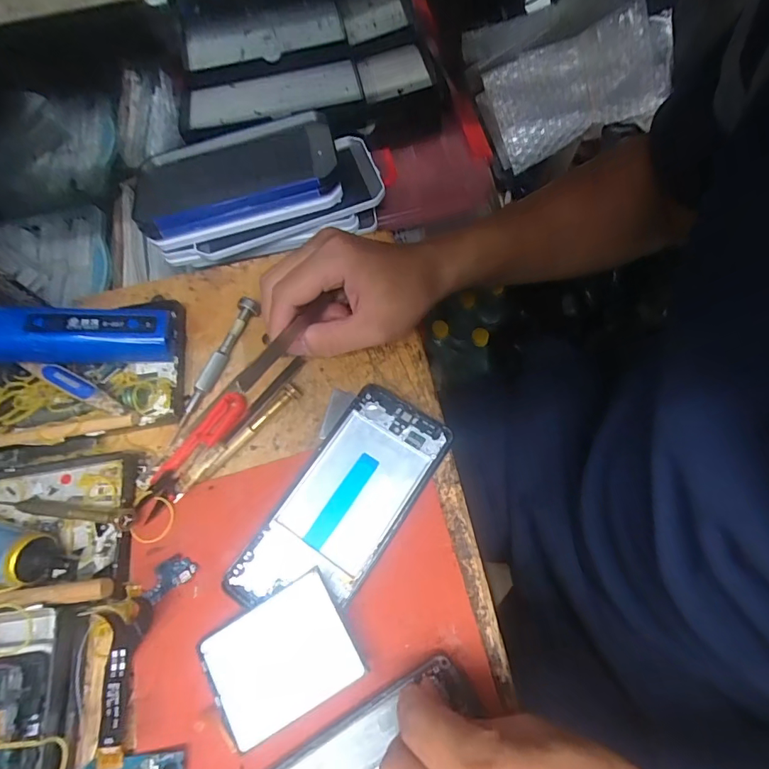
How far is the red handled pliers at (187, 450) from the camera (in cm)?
32.1
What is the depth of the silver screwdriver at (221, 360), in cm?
34.1
